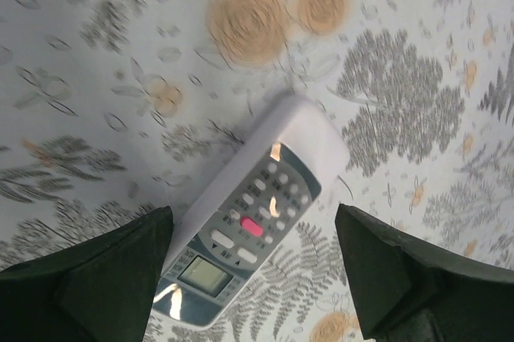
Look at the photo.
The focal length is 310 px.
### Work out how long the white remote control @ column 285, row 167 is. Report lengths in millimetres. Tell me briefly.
It measures roughly 128 mm.

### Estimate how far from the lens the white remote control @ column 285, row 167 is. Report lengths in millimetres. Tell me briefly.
It's about 154 mm away.

